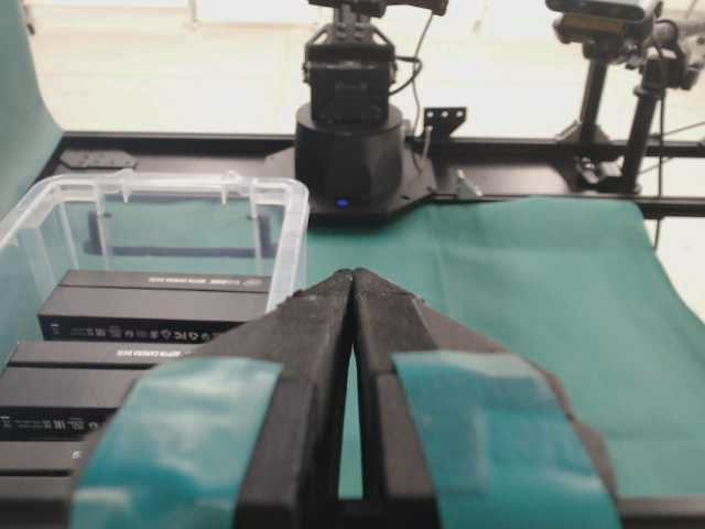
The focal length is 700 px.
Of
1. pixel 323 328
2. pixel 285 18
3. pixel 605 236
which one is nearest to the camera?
pixel 323 328

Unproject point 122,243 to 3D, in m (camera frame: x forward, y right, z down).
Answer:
(0.505, -0.157, -0.012)

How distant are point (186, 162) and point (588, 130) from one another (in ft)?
1.524

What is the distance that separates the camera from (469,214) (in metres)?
0.712

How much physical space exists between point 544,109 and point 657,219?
2.119 m

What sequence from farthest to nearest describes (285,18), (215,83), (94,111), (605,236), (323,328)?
(285,18) → (215,83) → (94,111) → (605,236) → (323,328)

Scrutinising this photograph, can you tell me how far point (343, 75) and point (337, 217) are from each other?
137mm

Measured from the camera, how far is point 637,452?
3.69 inches

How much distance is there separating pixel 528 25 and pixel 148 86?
6.196 feet

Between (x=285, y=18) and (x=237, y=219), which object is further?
(x=285, y=18)

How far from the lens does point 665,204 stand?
0.735 metres

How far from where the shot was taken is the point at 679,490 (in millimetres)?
87

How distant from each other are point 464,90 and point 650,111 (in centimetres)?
223.7

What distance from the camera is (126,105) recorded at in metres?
2.772

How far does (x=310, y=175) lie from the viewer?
0.706 m

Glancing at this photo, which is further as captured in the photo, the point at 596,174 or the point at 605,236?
the point at 596,174

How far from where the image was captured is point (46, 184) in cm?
47.8

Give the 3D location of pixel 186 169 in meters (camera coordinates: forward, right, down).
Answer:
(0.779, -0.172, -0.100)

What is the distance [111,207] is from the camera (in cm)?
48.8

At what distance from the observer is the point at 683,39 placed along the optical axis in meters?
0.705

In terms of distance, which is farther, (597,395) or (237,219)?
(237,219)

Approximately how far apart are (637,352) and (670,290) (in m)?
0.566

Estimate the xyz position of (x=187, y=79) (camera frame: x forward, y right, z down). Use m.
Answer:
(3.069, -0.672, -0.785)
